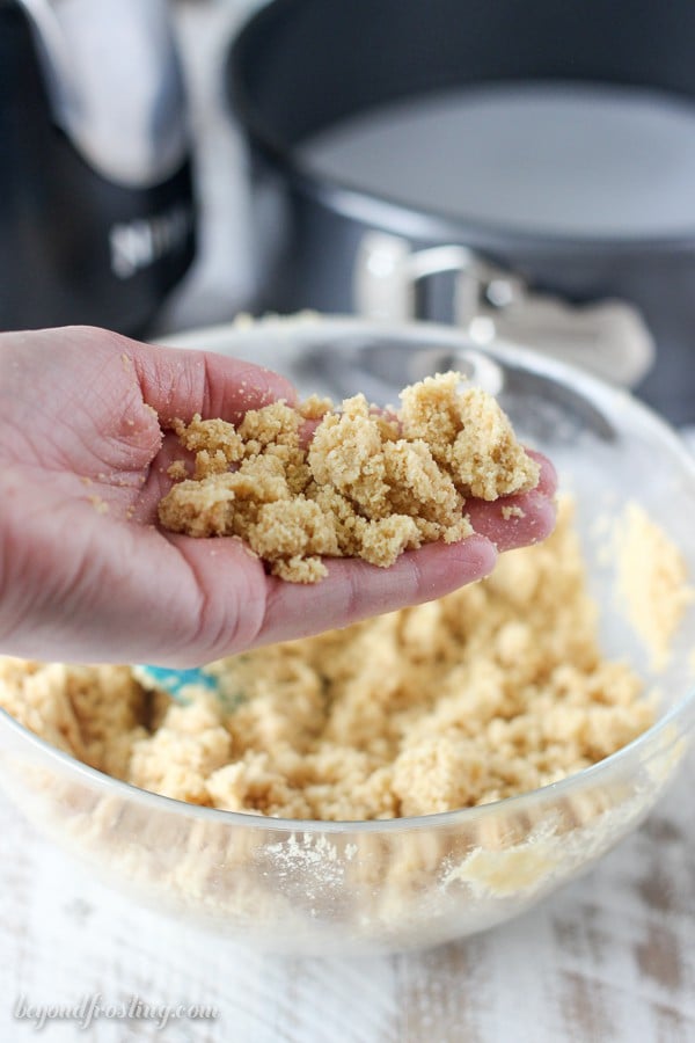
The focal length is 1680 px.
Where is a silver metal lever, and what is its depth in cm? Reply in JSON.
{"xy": [502, 308], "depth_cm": 53.4}
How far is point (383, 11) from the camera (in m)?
0.657
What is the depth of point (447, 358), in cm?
49.7
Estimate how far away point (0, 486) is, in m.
0.343
